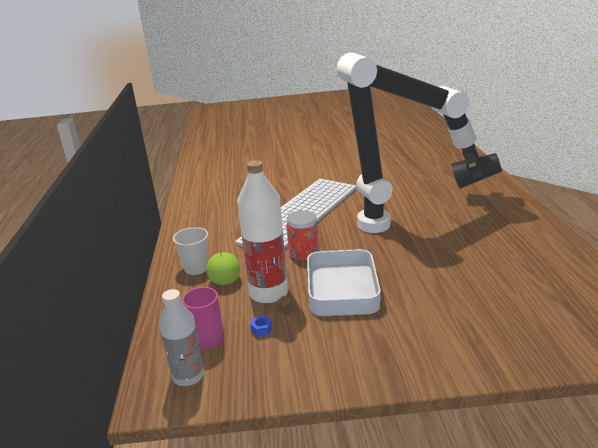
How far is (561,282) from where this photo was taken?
1166mm

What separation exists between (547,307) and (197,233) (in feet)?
2.578

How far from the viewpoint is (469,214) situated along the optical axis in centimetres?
145.0

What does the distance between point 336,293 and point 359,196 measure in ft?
1.602

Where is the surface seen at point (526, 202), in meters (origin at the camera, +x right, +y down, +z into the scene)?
(0.621, -0.060, 1.493)

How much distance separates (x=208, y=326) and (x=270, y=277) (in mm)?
180

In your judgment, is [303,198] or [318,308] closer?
[318,308]

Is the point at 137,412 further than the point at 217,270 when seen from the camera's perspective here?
No

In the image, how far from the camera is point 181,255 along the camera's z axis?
48.95 inches

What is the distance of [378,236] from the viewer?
1.380 metres

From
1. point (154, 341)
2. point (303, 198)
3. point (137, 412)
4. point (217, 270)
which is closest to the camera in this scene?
point (137, 412)

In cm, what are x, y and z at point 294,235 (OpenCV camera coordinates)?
(-1.2, 2.6, 125.9)

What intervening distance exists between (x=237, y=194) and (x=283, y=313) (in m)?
0.629

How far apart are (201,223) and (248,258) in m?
0.427

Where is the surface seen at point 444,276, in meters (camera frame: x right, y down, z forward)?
(0.324, 0.117, 1.209)

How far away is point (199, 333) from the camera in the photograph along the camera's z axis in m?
1.016

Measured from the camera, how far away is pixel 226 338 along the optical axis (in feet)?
3.484

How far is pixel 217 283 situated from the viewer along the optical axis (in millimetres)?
1201

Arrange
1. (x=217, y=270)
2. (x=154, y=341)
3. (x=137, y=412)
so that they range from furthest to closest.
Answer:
(x=217, y=270) → (x=154, y=341) → (x=137, y=412)

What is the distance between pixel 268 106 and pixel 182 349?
5.749 ft

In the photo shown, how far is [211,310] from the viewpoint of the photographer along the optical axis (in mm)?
1001

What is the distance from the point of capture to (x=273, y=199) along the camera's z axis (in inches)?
41.67
